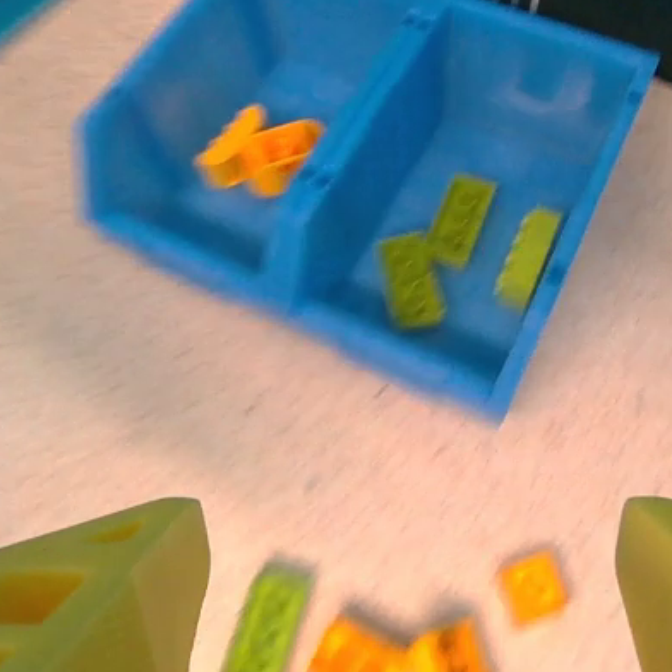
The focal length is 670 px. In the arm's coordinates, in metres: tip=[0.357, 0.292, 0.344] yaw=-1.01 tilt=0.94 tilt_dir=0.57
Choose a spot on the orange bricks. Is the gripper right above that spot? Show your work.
Orange bricks: at (259, 146)
Where the gripper would land: (420, 608)
Offset right in the picture ~ -0.111 m
Offset up in the picture ~ 0.299 m
Picture right, in the arm's axes = (cos(yaw), sin(yaw)) = (cos(-1.01), sin(-1.01)) = (0.532, -0.847)
Picture up, in the arm's axes = (-sin(yaw), cos(yaw)) = (0.847, 0.532)
Move = offset right * picture right + offset up * picture up = -0.111 * (0.532, -0.847) + 0.299 * (0.847, 0.532) = (0.194, 0.253) m
Goal = tip + move = (0.357, 0.292) + (0.194, 0.253) = (0.551, 0.545) m
Distance to move = sqrt(0.194**2 + 0.253**2) = 0.319 m
Lined up (within 0.02 m)? 0.319 >= 0.02, so no
